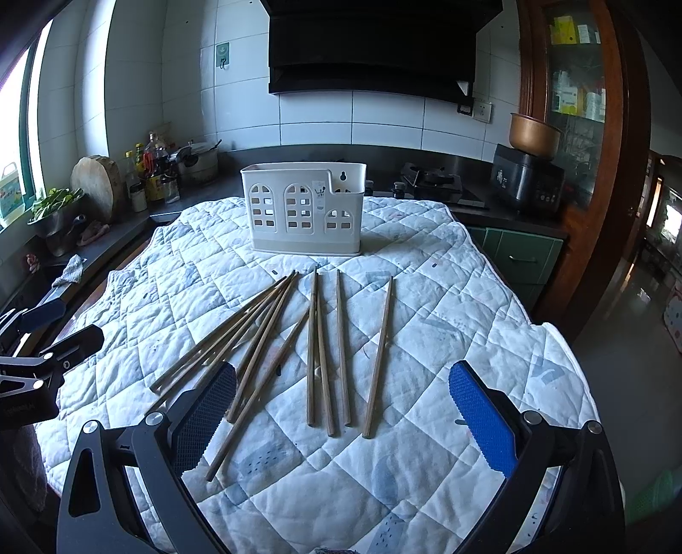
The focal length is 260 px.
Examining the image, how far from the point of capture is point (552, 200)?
0.71 meters

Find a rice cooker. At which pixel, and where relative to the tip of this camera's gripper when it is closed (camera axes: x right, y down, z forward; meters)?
(526, 178), offset (0.669, -0.438, 0.576)

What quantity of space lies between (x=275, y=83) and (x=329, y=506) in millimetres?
1296

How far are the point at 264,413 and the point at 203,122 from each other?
1.37m

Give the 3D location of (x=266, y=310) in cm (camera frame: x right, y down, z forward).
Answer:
(-9.2, 2.5, 32.2)

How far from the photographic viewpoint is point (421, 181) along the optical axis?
2.925ft

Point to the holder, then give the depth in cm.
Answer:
(304,208), 39.0 cm

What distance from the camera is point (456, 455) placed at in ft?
0.58

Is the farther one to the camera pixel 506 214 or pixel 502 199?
pixel 502 199

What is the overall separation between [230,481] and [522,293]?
3.675 feet

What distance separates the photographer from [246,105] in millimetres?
958

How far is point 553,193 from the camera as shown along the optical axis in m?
0.69

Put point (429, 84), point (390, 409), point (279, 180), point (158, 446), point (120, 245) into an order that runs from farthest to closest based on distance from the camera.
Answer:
point (429, 84), point (120, 245), point (279, 180), point (390, 409), point (158, 446)

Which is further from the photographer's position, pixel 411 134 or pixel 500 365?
pixel 411 134

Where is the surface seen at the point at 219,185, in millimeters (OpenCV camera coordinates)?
(-502, -440, 953)

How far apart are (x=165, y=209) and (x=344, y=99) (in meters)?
0.88

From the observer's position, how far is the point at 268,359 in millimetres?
262

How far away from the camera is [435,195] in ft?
2.74

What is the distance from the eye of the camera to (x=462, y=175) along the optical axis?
3.630ft
